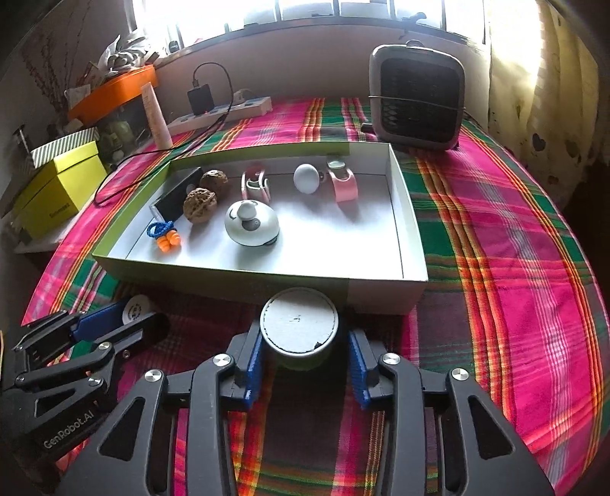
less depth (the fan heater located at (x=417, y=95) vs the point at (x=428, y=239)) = The point at (x=428, y=239).
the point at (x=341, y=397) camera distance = 10cm.
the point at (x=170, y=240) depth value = 17cm.
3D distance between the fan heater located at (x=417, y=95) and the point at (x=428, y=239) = 18cm.
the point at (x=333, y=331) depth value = 9cm.
